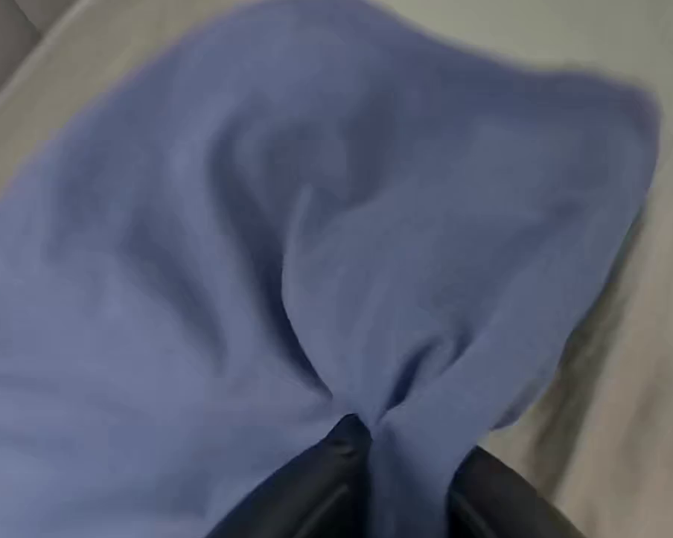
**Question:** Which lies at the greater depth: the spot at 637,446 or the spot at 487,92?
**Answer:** the spot at 487,92

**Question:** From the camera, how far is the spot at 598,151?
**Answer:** around 15.5cm

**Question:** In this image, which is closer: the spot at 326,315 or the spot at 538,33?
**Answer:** the spot at 326,315

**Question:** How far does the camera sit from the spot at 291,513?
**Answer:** around 6.8cm

